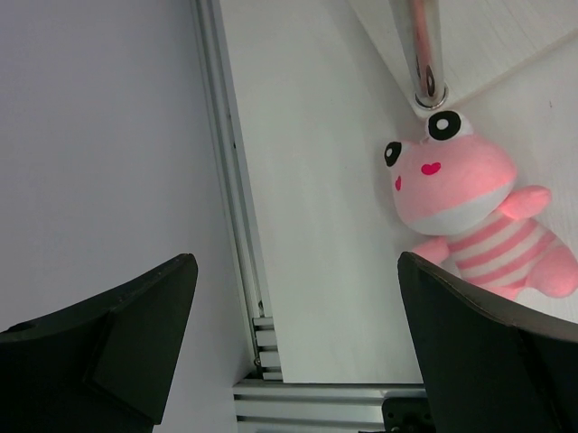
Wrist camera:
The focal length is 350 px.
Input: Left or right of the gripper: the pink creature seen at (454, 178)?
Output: Right
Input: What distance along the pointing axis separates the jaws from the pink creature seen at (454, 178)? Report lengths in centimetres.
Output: 13.7 centimetres
